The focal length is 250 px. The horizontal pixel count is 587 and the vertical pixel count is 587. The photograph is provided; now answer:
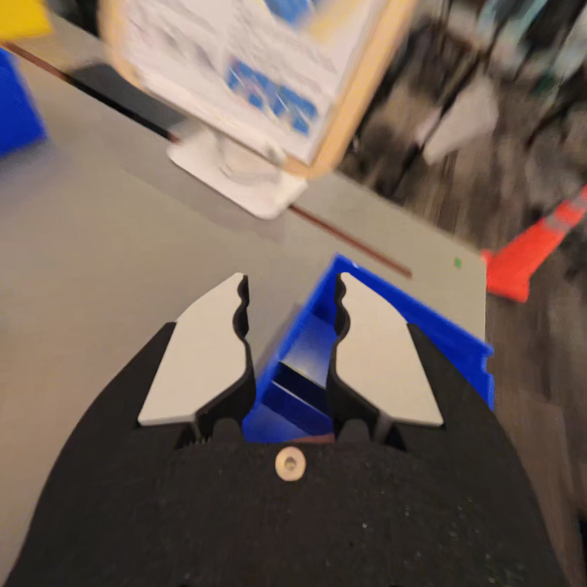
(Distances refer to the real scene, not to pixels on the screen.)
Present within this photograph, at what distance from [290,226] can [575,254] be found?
2951 millimetres

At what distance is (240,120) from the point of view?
0.32 metres

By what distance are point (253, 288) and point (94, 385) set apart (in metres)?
0.21

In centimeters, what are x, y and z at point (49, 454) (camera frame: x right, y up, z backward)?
(-22.4, -14.8, -22.6)

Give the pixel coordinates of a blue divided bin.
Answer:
[301, 365]

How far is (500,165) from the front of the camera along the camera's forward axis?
103.57 inches

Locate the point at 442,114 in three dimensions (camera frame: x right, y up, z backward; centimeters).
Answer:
(90.3, 108.3, -149.0)

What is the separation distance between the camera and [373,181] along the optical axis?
190.1 cm

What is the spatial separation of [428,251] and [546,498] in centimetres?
136.6

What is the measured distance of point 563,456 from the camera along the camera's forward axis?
3.833ft

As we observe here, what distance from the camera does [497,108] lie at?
3.58 meters

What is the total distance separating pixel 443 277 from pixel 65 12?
167.1 centimetres

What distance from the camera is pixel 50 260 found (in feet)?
1.02

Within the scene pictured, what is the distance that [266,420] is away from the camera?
0.28 metres

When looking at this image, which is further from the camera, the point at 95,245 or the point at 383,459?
the point at 95,245

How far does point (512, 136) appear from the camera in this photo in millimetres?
3153

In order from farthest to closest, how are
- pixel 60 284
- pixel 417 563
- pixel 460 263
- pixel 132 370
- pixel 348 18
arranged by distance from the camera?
1. pixel 460 263
2. pixel 60 284
3. pixel 348 18
4. pixel 132 370
5. pixel 417 563

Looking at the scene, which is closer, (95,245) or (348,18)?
(348,18)
